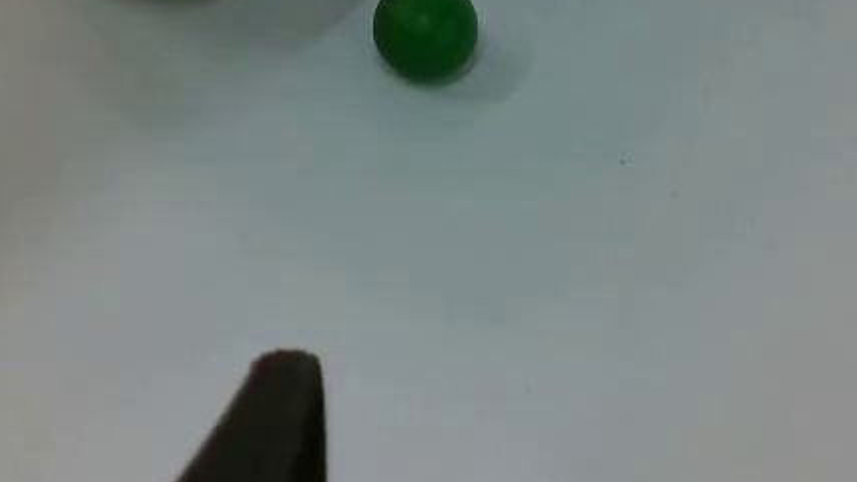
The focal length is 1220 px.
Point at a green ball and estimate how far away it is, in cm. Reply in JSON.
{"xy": [424, 21], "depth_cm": 50.7}
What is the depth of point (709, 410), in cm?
42.7
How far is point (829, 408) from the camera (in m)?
0.427
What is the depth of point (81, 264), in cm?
46.8
